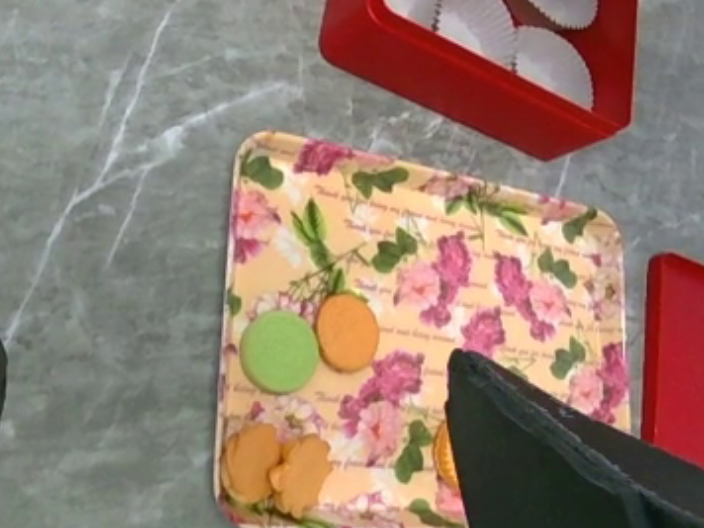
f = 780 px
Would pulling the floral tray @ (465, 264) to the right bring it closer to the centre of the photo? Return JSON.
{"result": "no"}
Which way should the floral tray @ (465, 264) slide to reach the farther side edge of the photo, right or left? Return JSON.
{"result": "left"}
